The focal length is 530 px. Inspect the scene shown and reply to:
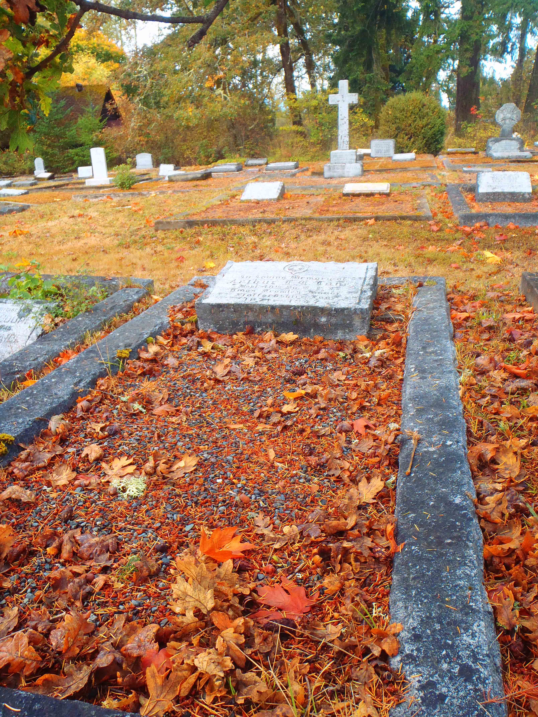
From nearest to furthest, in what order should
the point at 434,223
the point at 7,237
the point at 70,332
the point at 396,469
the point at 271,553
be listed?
the point at 271,553, the point at 396,469, the point at 70,332, the point at 434,223, the point at 7,237

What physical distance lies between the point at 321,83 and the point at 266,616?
3128 cm

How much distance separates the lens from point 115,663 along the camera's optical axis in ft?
5.42

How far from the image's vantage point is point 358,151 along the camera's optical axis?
20188 mm

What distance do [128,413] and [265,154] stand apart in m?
23.5

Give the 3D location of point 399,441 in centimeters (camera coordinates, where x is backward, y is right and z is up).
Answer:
(-274, 67, -42)

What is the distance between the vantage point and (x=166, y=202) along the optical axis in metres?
13.0

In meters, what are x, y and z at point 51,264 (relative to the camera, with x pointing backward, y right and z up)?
(-7.35, -3.00, 1.29)

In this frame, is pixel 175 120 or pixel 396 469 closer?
pixel 396 469

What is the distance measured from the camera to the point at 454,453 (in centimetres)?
244

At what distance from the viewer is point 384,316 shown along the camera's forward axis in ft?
14.1

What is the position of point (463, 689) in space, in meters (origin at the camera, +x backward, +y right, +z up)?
(-1.45, 0.53, -0.90)

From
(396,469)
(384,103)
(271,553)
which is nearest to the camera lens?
(271,553)

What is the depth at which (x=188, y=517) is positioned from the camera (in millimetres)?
2328

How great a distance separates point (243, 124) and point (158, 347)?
921 inches

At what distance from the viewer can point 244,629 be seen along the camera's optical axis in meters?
1.73

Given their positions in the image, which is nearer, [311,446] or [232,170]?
[311,446]

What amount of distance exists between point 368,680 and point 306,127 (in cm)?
2524

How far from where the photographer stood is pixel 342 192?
38.3ft

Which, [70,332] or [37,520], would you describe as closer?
[37,520]

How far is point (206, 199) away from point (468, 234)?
712 centimetres

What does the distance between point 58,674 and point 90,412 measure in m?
1.77

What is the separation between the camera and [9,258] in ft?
26.5
